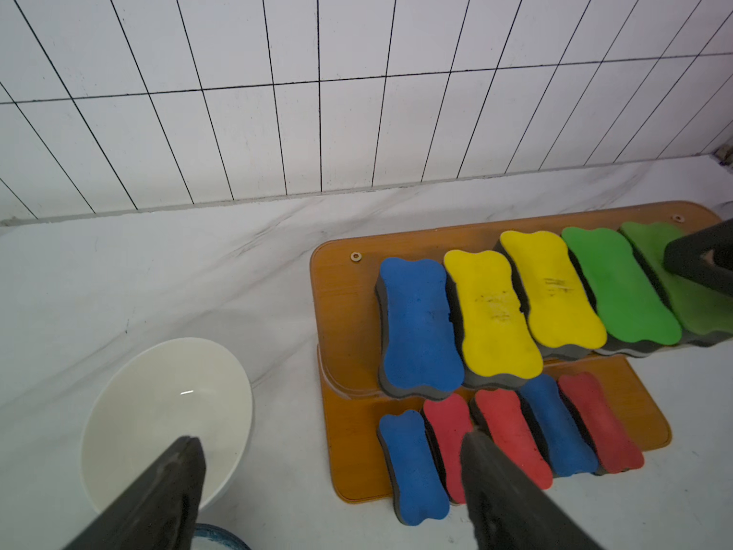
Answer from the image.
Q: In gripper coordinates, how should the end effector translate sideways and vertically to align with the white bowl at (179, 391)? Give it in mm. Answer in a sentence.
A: To line the gripper up with the white bowl at (179, 391) in its own frame, it should move 126 mm to the left and 136 mm down.
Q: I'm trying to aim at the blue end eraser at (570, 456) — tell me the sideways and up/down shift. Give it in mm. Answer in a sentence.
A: I'd say 185 mm to the right and 141 mm down.
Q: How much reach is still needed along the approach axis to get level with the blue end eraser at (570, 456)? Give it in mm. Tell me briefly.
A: Still 92 mm.
